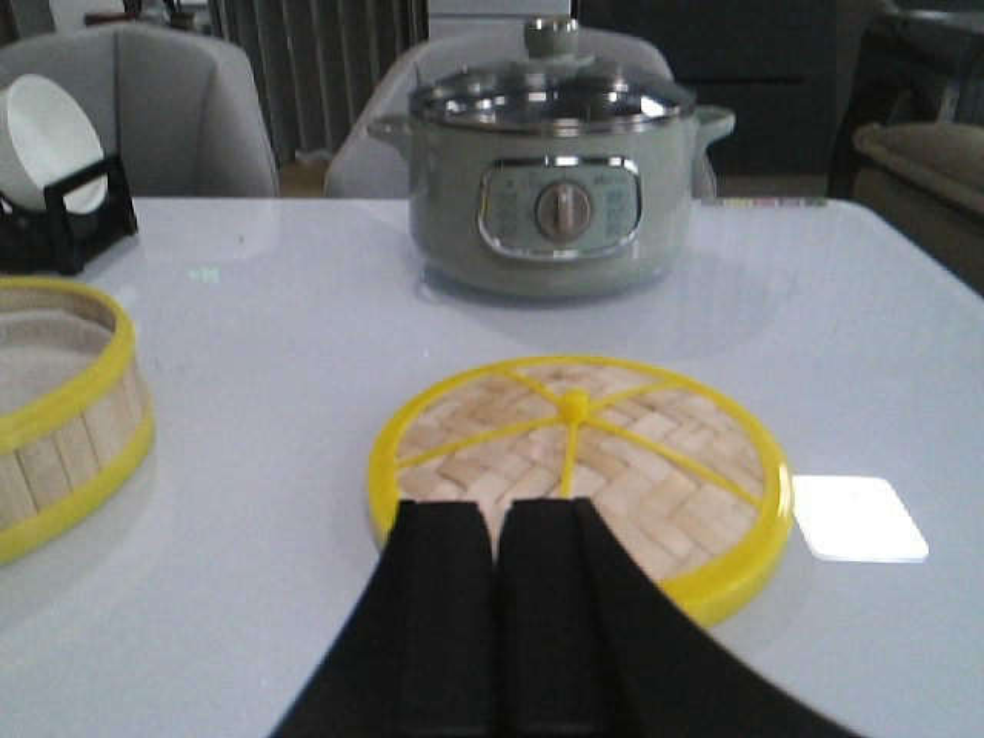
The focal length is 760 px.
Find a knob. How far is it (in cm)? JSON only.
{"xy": [565, 211], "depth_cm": 55.0}
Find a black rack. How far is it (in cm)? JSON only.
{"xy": [53, 239], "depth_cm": 67.1}
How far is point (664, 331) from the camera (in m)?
0.58
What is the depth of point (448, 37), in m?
1.04
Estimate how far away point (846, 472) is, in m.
0.42
